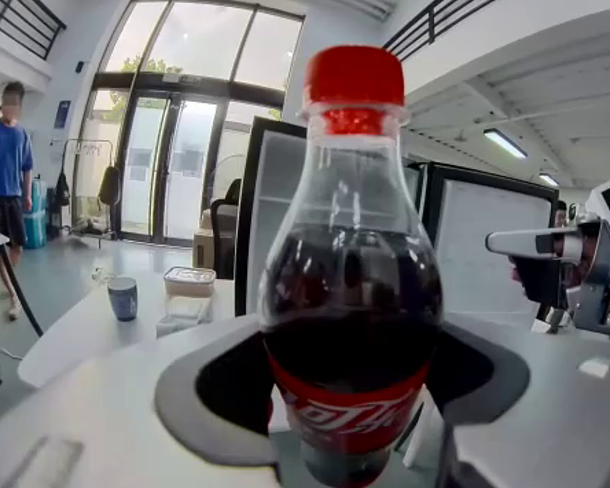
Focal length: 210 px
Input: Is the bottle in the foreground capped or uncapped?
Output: It is capped.
Input: What is the depth value of the surface at [286, 90], in meters? No need to be exact. Number only.
Output: 2.7
Input: How far into the scene is the surface at [517, 292], counting from the camera, in meters? No need to be exact. Number only.
Output: 0.4
Input: Give the depth of the surface at [467, 105] relative to the camera. Answer in meters. No need to be exact. Number only.
Output: 1.7
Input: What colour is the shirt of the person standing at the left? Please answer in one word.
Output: Blue
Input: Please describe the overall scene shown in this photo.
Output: A bottle of dark soft drink stands in the foreground between the jaws of a gripper, in a bright indoor space. Behind it are a white table with a cup and a container, dark-framed panels, and tall glass doors and windows. A person stands at the left edge, and part of a robotic device is visible on the right.
Input: For the cola bottle @ [349, 301] and the surface at [243, 77], which is farther from the camera?
Output: surface at [243, 77]
